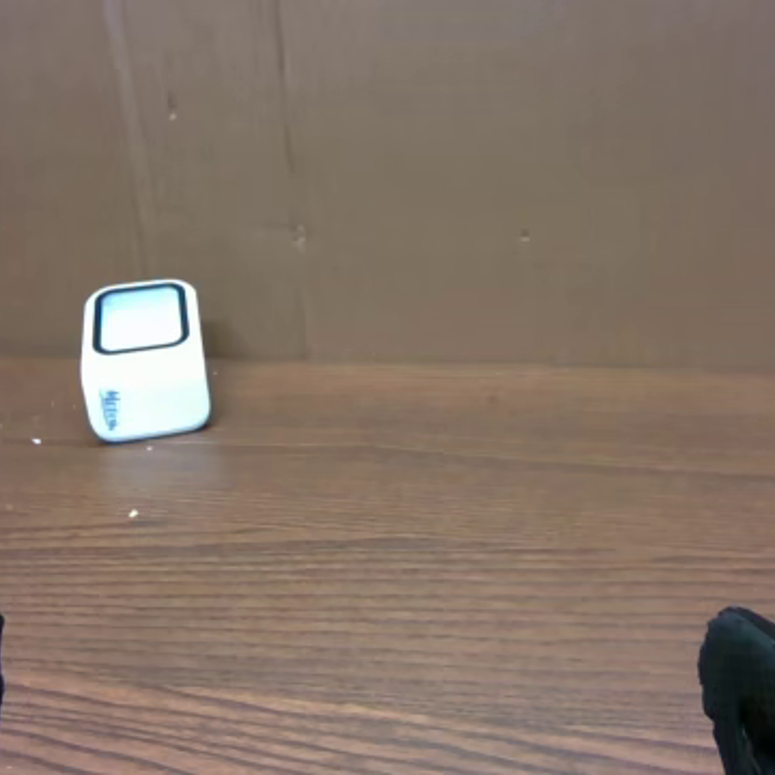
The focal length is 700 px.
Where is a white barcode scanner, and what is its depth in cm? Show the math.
Pixel: (147, 399)
Endpoints: (80, 368), (203, 352)
Span in pixels = √((203 - 80)² + (368 - 352)²) = 124 px
Physical span ≈ 8.9 cm
Depth = focal length · physical span / span in pixels = 700 · 8.9 / 124 = 50.2 cm
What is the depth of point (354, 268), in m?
0.613
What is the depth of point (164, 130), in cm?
59.0
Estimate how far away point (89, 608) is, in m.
0.368
